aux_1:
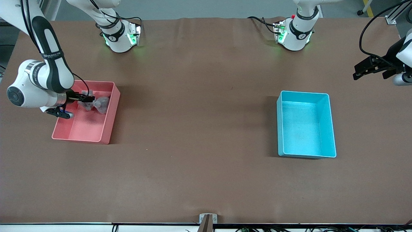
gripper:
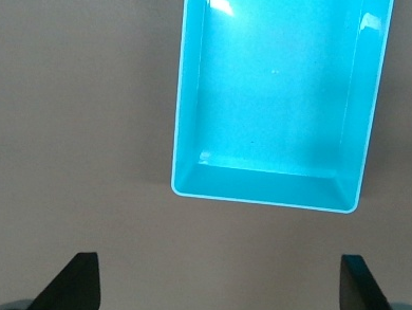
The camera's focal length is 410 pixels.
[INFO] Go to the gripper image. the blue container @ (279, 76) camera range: 58.3cm
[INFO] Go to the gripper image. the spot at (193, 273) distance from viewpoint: 69.4cm
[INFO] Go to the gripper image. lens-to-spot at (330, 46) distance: 56.2cm
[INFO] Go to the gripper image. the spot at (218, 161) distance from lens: 63.2cm
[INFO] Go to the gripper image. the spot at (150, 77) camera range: 60.5cm
